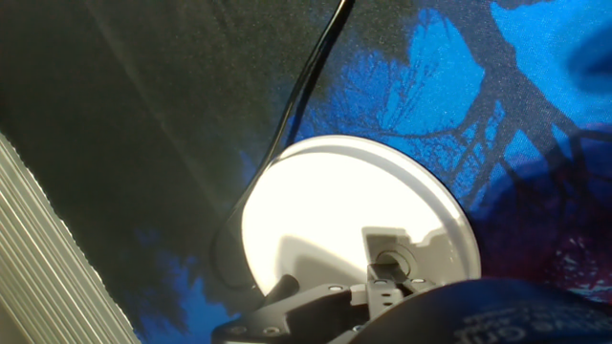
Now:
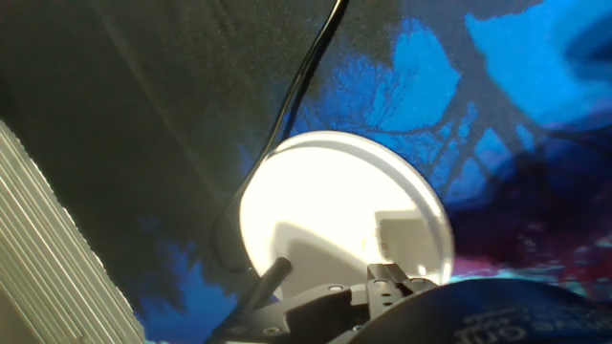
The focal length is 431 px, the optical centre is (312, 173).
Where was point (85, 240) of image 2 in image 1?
[83, 253]
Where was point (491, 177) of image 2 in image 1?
[523, 184]
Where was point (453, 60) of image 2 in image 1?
[478, 53]
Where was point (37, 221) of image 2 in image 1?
[35, 234]
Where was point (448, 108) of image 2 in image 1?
[472, 107]
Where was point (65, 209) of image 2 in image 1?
[62, 221]
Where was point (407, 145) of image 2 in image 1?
[426, 150]
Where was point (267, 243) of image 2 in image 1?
[272, 259]
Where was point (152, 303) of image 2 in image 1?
[152, 320]
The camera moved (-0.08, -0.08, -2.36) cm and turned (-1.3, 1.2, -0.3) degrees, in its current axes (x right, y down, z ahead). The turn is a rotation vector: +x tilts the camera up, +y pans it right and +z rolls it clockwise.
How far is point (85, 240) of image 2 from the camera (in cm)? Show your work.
Match in image 1: (83, 253)
Lens distortion: small
Without the rotation = (83, 253) rotated by (1.3, -1.2, 0.3) degrees = (72, 243)
Disparity in x = 72 - 85 = -13 px
Pixels from centre = 72 - 312 = -240 px
Depth = (focal length * move right - pixels from centre * move ahead) / disparity = (431 * (-0.08) - (-240) * (-2.36)) / (-13) = (-34.48 - 566.4) / (-13) = -600.88 / (-13) = 46.2 cm
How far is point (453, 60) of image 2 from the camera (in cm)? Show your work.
Match in image 1: (478, 53)
Lens distortion: small
Without the rotation = (478, 53) rotated by (1.3, -1.2, 0.3) degrees = (469, 44)
Disparity in x = 469 - 453 = 16 px
Pixels from centre = 469 - 312 = 157 px
Depth = (focal length * move right - pixels from centre * move ahead) / disparity = (431 * (-0.08) - 157 * (-2.36)) / 16 = (-34.48 - (-370.52)) / 16 = 336.04 / 16 = 21.0 cm
